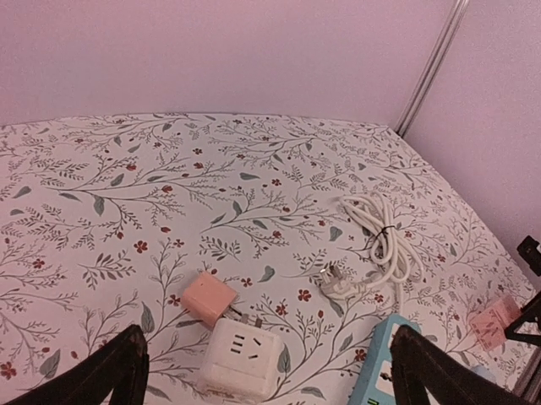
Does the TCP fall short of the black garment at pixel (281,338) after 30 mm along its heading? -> I can't tell, because I don't see any black garment.
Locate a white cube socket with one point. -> (241,359)
